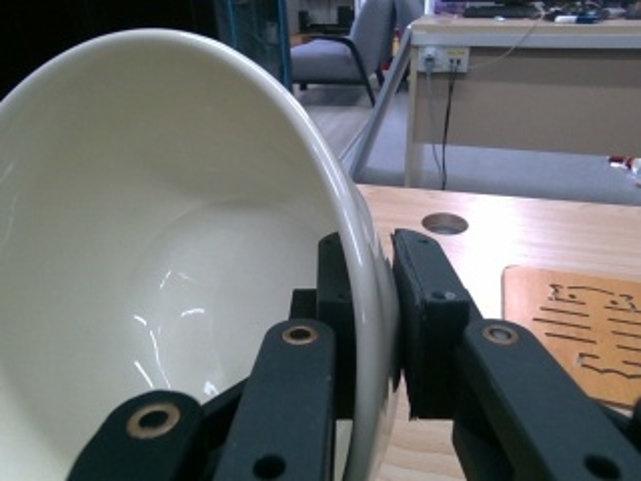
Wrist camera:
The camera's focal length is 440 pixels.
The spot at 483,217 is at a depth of 47.5 cm.
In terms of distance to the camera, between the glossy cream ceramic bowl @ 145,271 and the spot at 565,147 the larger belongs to the spot at 565,147.
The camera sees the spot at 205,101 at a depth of 13.7 cm.
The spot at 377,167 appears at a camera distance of 207.5 cm.
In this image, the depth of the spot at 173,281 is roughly 18.2 cm.
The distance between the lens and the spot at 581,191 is 196.3 cm.
